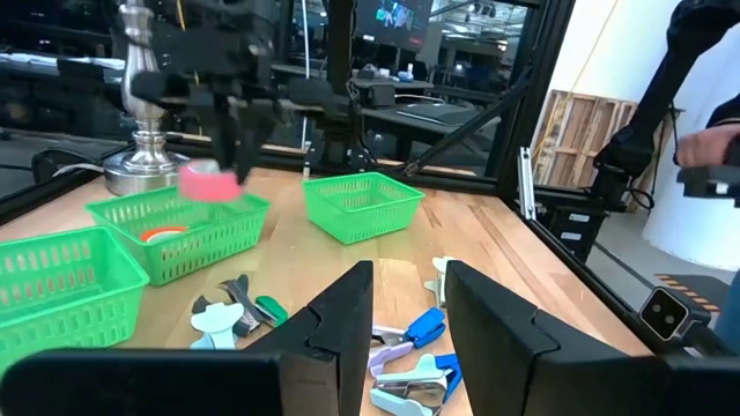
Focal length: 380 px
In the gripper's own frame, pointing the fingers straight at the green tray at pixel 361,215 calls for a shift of 0.027 metres to the left and 0.118 metres down.
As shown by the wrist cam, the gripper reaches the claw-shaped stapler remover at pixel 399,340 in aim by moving down.
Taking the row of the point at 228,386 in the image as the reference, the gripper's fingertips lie above it.
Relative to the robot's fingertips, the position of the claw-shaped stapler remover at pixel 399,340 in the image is lower.
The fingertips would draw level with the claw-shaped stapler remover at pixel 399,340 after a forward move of 0.177 metres.
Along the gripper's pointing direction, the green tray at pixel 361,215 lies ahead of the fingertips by 0.367 metres.
